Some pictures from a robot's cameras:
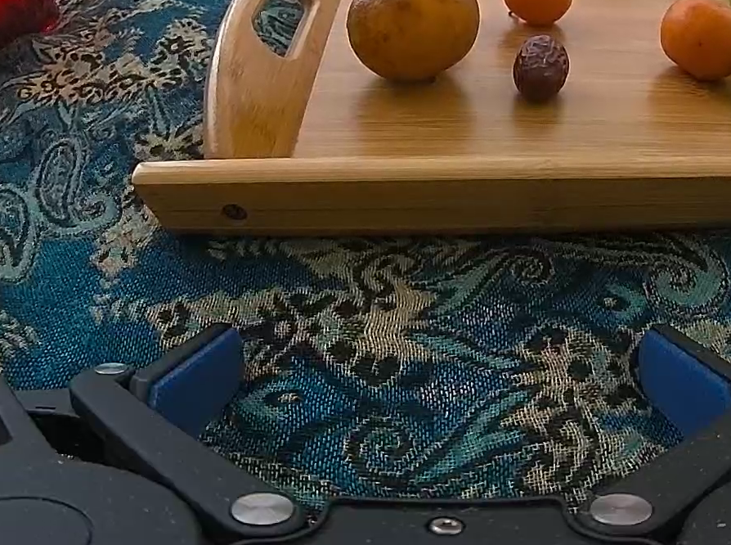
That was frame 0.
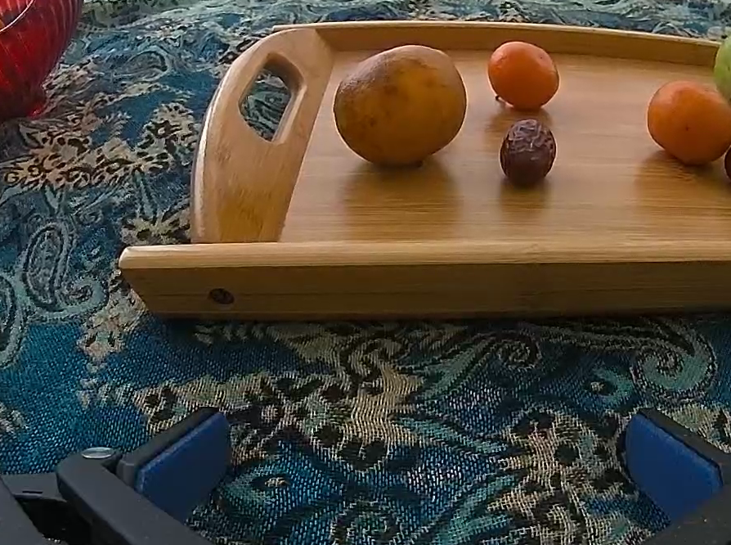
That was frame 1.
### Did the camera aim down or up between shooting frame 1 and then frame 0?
down

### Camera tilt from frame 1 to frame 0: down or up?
down

